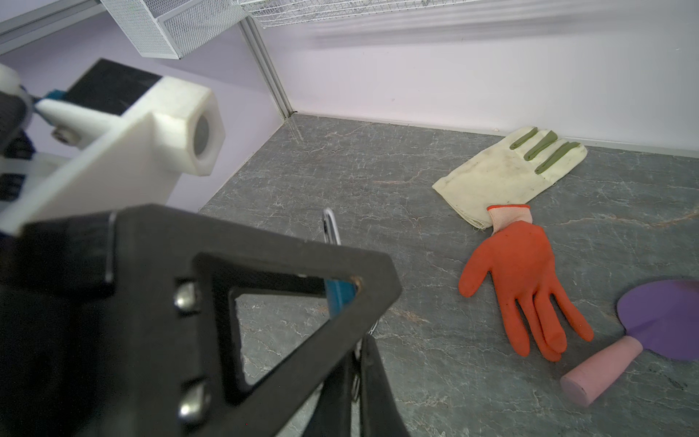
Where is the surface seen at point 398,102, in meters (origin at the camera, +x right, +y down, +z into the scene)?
(0.115, -0.261, 0.633)

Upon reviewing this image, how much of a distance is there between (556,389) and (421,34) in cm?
58.2

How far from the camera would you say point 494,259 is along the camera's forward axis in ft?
1.163

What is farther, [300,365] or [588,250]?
[588,250]

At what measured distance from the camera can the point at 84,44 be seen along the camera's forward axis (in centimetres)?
44.4

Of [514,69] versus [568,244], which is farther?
[514,69]

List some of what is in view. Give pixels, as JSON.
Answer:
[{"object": "key", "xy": [355, 386]}, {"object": "padlock", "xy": [340, 299]}]

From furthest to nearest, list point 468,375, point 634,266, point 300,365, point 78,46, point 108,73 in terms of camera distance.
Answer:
point 78,46 → point 634,266 → point 468,375 → point 108,73 → point 300,365

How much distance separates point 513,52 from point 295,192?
506 mm

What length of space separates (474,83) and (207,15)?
0.545 m

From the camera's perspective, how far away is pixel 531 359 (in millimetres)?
293

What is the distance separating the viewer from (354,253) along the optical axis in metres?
0.084

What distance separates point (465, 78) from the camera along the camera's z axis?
0.517 meters

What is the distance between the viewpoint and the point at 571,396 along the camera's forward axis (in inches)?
9.80

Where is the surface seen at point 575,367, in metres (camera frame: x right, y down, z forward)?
(0.237, 0.157, 0.261)

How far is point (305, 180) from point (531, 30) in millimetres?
505

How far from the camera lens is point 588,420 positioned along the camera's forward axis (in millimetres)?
253

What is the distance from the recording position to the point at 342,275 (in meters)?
0.079
